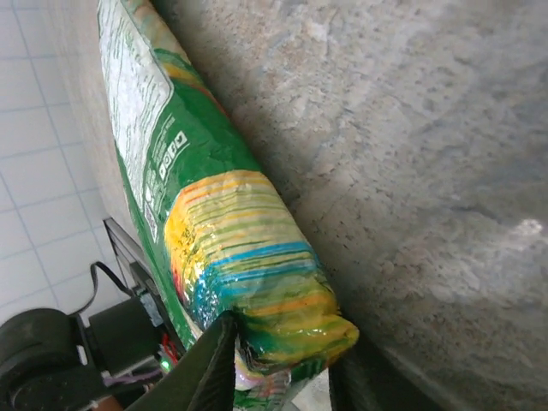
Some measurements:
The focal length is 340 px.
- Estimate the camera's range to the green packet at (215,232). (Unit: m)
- The green packet at (215,232) sits about 0.080 m away.
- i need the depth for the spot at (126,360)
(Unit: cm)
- 30.4 cm or so.
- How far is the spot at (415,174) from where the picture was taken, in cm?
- Approximately 6.1 cm.
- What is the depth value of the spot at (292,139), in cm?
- Looks like 8.7 cm.
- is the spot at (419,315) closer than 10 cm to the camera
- Yes
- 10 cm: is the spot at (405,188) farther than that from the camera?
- No
